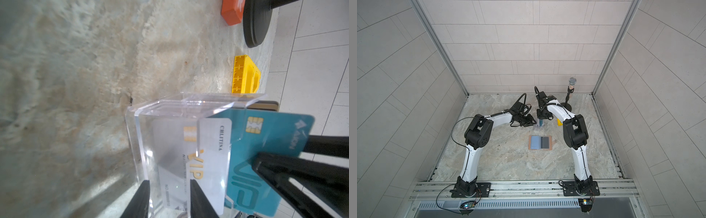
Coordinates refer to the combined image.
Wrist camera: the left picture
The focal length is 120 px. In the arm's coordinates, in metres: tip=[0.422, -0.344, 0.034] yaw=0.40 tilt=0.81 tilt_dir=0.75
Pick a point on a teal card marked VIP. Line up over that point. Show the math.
Teal card marked VIP: pixel (264, 143)
Going straight down, the gripper lands at: (153, 174)
Gap right in the picture ≈ 0.061 m
Gap up in the picture ≈ 0.028 m
Picture right, in the arm's axes = (cos(yaw), sin(yaw)) = (cos(0.40), sin(0.40)) = (0.921, 0.389)
Picture up, in the arm's axes = (-sin(yaw), cos(yaw)) = (-0.389, 0.921)
Move = gap right * picture right + gap up * picture up = 0.061 * (0.921, 0.389) + 0.028 * (-0.389, 0.921) = (0.045, 0.050) m
New position = tip + move = (0.422, -0.344) + (0.045, 0.050) = (0.467, -0.294) m
Distance to move = sqrt(0.045^2 + 0.050^2) = 0.067 m
Lined up before the move (within 0.02 m)? 0.067 >= 0.02, so no
